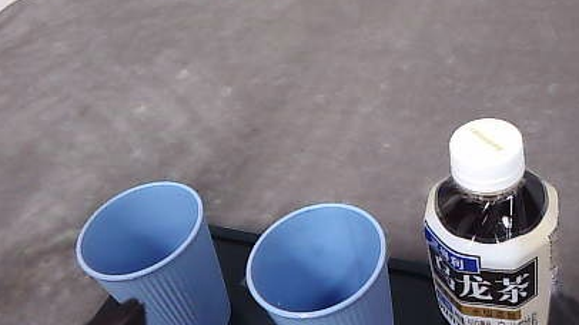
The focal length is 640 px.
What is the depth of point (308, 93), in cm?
66.6
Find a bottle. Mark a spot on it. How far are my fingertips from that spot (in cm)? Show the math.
Where the fingertips would meet: at (351, 317), depth ≈ 12.3 cm
Bottle: at (492, 211), depth ≈ 27.2 cm
Ahead = object depth − fingertip depth = 27.2 − 12.3 = 14.9 cm
Right of the fingertips ≈ 6.1 cm
Down from the fingertips ≈ -0.9 cm
Straight-line distance = √(ahead² + right² + down²) = √(14.9² + 6.1² + (-0.9)²) = 16.1 cm
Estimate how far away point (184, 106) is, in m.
0.69
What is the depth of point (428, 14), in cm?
72.7
